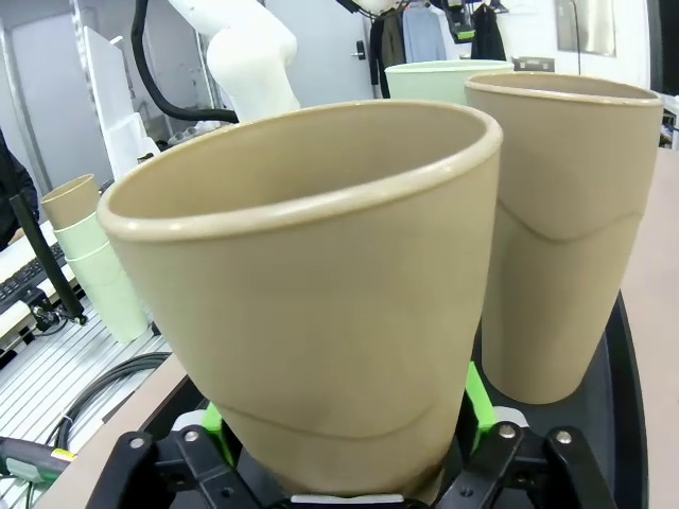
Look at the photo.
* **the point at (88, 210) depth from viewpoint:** 422 millimeters
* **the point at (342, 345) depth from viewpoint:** 61 millimeters
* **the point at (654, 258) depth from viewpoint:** 271 millimeters
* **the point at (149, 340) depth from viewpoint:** 519 millimeters
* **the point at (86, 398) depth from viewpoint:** 420 millimeters
